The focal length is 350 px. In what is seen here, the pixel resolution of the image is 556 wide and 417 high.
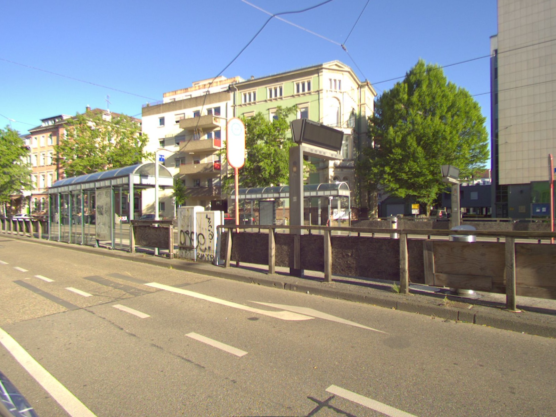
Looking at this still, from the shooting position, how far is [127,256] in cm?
1064

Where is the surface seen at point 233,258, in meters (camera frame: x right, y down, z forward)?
(-1.07, 1.17, 8.30)

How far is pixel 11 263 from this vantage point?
404 inches

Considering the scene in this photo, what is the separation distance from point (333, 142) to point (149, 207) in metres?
42.9

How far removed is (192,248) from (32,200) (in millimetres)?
64926

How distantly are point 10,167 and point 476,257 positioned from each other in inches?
2627

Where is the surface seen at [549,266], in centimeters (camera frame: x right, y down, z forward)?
(341, 70, 441)

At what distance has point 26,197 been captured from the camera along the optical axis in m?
61.0

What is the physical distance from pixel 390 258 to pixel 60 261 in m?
9.70

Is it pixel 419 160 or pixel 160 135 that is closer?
pixel 419 160

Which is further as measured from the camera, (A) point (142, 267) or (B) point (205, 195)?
(B) point (205, 195)

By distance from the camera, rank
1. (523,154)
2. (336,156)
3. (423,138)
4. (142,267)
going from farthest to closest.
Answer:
(523,154), (423,138), (142,267), (336,156)

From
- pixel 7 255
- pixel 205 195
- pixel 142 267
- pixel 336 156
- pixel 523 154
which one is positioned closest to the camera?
pixel 336 156

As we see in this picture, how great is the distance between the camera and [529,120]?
32.6 metres

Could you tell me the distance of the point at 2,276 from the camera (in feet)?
26.7

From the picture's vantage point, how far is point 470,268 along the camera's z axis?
497 cm

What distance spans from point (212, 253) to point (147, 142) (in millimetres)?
41922

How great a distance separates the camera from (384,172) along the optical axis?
3358cm

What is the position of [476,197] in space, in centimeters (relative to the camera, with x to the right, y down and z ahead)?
(3669, -206, 6483)

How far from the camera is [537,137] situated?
32216 millimetres

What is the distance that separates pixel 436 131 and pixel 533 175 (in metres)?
12.0

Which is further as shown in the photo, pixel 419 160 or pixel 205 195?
pixel 205 195

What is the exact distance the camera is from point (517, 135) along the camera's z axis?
33.2 meters
